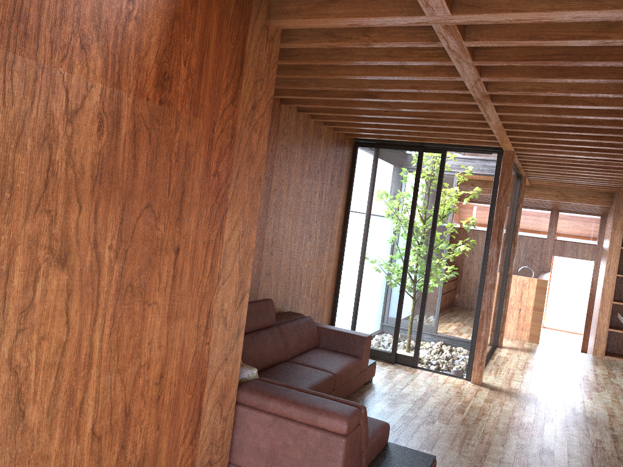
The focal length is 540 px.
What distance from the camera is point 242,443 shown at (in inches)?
104

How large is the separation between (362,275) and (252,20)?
3.82 m

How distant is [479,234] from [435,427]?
7081 millimetres

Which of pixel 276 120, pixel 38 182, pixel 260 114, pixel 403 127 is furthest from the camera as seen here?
pixel 403 127

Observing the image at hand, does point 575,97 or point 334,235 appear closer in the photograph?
point 575,97

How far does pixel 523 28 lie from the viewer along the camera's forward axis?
2.28 m

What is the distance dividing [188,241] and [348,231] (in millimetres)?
3863

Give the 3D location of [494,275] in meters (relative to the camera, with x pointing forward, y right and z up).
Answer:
(5.23, 1.69, -0.38)

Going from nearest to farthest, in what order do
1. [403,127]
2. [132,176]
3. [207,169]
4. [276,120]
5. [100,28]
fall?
[100,28], [132,176], [207,169], [276,120], [403,127]

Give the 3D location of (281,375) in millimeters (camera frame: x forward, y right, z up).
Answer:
(3728, -265, -960)

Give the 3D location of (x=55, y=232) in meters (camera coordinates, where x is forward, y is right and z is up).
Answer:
(1.55, -0.76, 0.01)

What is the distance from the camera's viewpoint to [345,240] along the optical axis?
589cm

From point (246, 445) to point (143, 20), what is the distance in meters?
1.95

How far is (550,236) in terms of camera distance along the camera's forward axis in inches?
395

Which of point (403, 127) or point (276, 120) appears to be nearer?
point (276, 120)

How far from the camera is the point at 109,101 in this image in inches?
65.5

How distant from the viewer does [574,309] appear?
1185cm

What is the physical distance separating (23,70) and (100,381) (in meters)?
0.99

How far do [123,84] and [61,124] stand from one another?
0.90ft

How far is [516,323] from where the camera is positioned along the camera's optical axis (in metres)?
7.91

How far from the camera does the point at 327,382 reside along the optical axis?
3844 millimetres

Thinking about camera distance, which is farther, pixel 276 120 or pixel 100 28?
pixel 276 120

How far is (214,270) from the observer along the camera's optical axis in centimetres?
230
